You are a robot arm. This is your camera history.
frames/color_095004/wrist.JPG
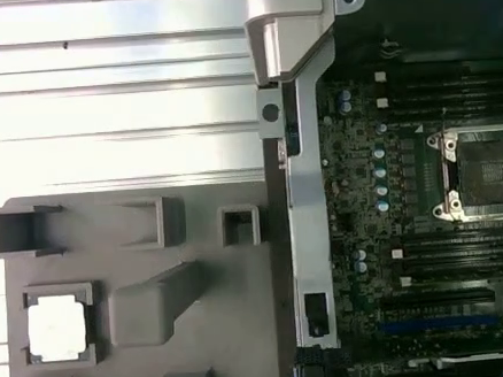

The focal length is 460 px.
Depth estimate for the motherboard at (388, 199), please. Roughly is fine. approximately 351 mm
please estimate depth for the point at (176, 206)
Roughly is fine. approximately 367 mm
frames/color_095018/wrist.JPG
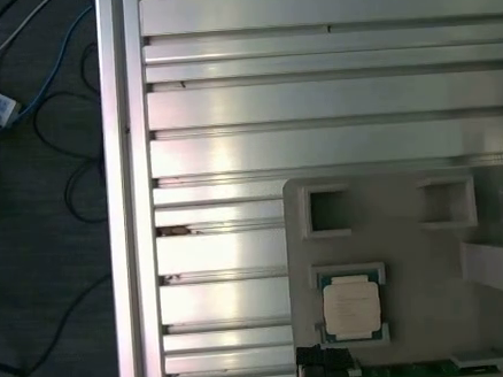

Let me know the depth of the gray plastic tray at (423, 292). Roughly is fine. approximately 353 mm
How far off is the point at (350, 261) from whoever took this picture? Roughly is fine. approximately 359 mm
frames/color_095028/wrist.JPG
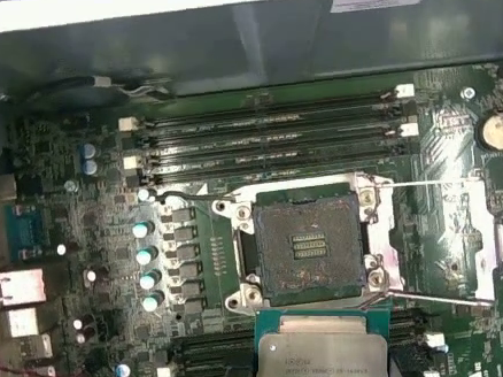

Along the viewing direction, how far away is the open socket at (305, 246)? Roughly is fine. approximately 256 mm
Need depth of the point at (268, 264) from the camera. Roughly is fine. approximately 257 mm
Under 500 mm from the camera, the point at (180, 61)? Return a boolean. true
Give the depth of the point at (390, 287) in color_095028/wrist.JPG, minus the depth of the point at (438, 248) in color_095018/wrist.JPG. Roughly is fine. -110 mm
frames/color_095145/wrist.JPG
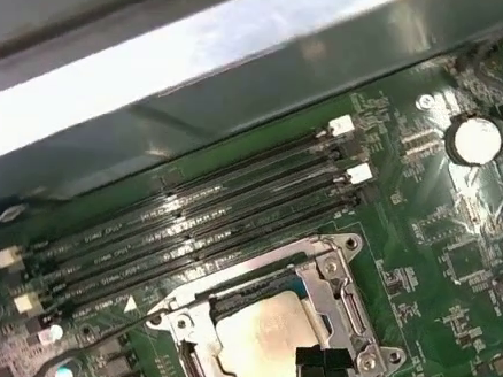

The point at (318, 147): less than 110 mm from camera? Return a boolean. false
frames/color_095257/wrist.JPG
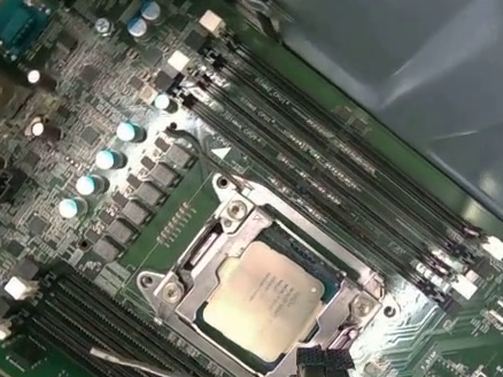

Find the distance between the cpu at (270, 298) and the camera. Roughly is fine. approximately 198 mm
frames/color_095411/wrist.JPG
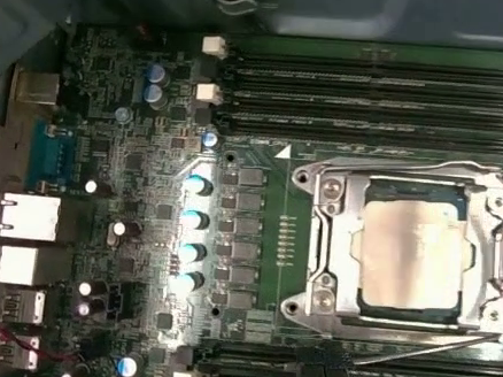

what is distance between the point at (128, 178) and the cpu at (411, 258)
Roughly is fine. approximately 128 mm
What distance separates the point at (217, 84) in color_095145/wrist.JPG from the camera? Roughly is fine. approximately 111 mm
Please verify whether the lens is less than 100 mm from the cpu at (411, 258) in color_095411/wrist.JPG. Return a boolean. false
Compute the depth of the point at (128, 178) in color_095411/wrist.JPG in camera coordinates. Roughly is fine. approximately 210 mm
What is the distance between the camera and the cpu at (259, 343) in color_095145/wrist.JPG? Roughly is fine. approximately 200 mm
